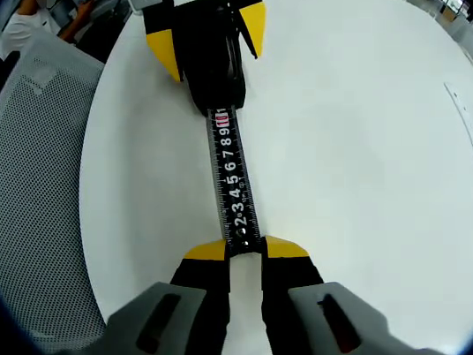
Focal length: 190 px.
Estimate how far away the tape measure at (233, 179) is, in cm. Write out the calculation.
True span ≈ 2.4 cm
Opposite edges: (214, 184), (247, 177)
Apparent span = √((247 - 214)² + (184 - 177)²) = 34 px
Distance from the camera = focal length · true span / apparent span = 190 · 2.4 / 34 = 13.4 cm
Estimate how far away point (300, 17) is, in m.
0.218
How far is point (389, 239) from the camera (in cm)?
11.5
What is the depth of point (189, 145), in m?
0.153
